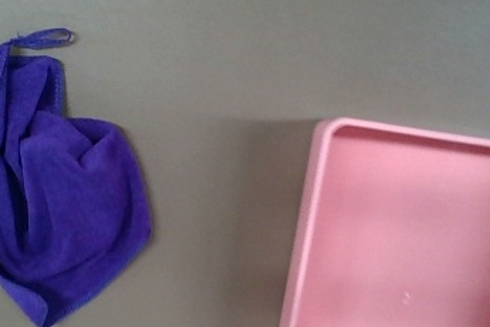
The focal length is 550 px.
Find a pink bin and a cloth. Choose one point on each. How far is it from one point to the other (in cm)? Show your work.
Pink bin: at (460, 269), depth ≈ 49.7 cm
Cloth: at (57, 198), depth ≈ 45.3 cm
Offset in the image plane ≈ 35.7 cm
Depth offset = 49.7 − 45.3 = 4.4 cm
Distance = √(offset in the image plane² + depth offset²) = √(35.7² + 4.4²) = 36.0 cm
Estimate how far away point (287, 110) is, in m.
0.46
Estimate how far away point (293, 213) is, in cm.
48.6
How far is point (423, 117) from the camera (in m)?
0.46
